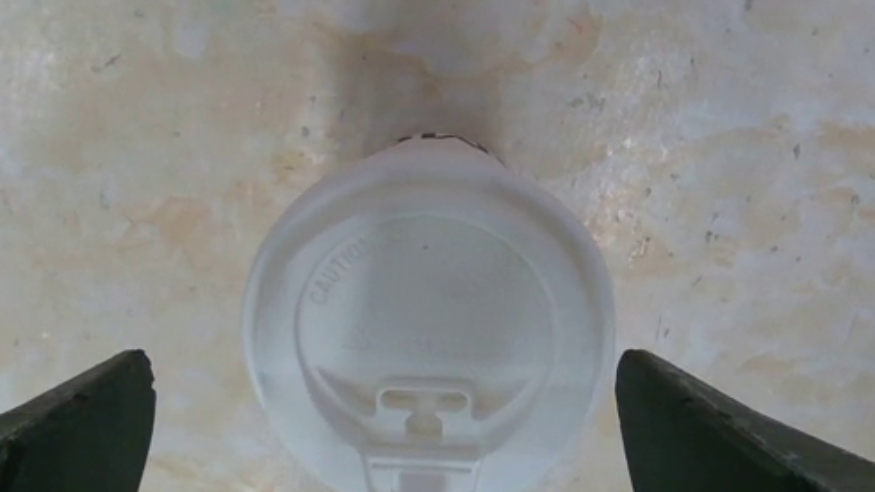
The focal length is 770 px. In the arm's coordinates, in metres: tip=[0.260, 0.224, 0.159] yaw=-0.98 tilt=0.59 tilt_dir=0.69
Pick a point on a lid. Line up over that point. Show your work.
Lid: pixel (428, 314)
Going straight down, the gripper lands at: (393, 318)
Gap right in the image: about 0.008 m
Gap up in the image: about 0.001 m
Image right, in the arm's axes = (cos(yaw), sin(yaw)) = (cos(-0.98), sin(-0.98)) = (0.557, -0.830)
Image up, in the arm's axes = (-sin(yaw), cos(yaw)) = (0.830, 0.557)
Move = gap right * image right + gap up * image up = 0.008 * (0.557, -0.830) + 0.001 * (0.830, 0.557) = (0.005, -0.006) m
Goal = tip + move = (0.260, 0.224) + (0.005, -0.006) = (0.265, 0.218) m
Distance to move = sqrt(0.005^2 + (-0.006)^2) = 0.008 m
Lined up before the move (within 0.02 m)? 0.008 < 0.02, so yes
